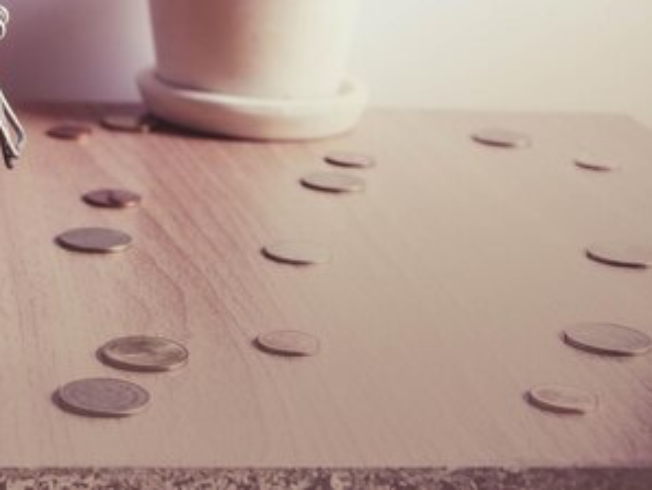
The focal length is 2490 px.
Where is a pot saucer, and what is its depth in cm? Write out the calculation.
Location: (254, 110)
Opposite edges: (143, 101), (359, 117)
Span in the image = sqrt((359 - 143)**2 + (117 - 101)**2) = 217 px
Real span ~ 8.0 cm
Distance from the camera = focal length * real span / span in the image = 2490 * 8.0 / 217 = 91.8 cm
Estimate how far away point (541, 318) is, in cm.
72.9
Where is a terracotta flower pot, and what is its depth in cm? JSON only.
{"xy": [254, 7], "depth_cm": 90.2}
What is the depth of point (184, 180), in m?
0.859
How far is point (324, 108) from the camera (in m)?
0.914
